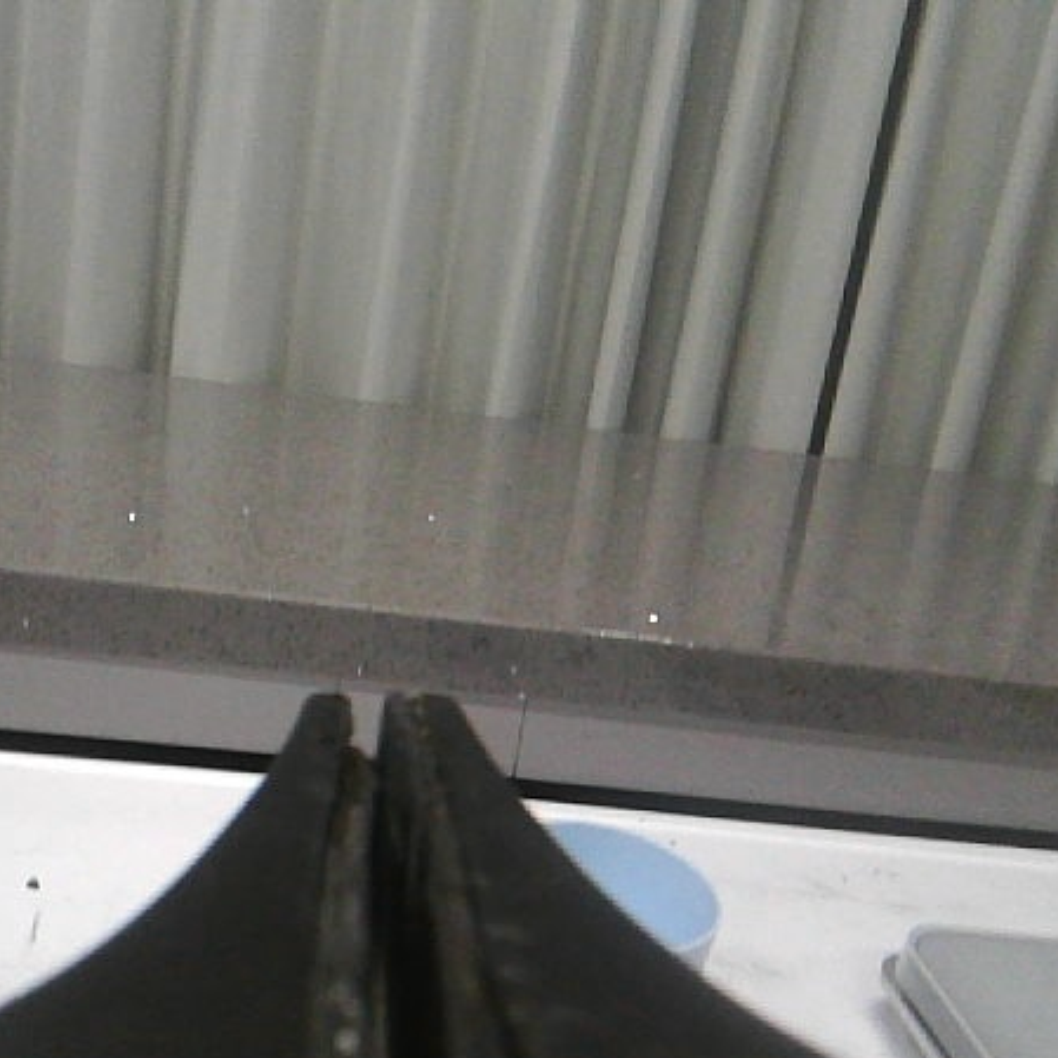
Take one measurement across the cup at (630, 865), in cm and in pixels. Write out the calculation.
Actual span: about 6.3 cm
Edges: (577, 821), (715, 936)
Span in the image = sqrt((715 - 577)^2 + (936 - 821)^2) = 180 px
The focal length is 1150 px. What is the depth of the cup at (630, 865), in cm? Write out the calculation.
Depth = focal length * actual span / span in the image = 1150 * 6.3 / 180 = 40.2 cm
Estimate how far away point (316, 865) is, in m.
0.085
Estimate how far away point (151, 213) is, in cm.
108.0
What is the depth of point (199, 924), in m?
0.076
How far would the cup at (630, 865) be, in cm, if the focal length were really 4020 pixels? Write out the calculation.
Depth = focal length * actual span / span in the image = 4020 * 6.3 / 180 = 140.7 cm
